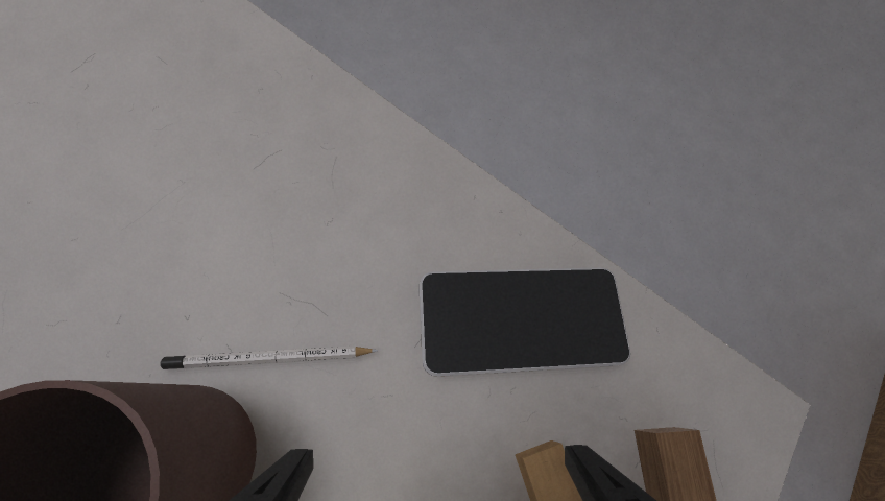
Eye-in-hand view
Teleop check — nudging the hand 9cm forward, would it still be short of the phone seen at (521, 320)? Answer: yes
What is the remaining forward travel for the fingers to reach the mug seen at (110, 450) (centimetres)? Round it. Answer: 14cm
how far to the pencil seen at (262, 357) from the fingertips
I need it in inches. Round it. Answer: 8in
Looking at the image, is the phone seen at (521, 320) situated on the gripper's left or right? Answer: right
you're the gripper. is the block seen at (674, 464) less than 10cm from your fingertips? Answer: no
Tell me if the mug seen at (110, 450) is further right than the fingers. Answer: no
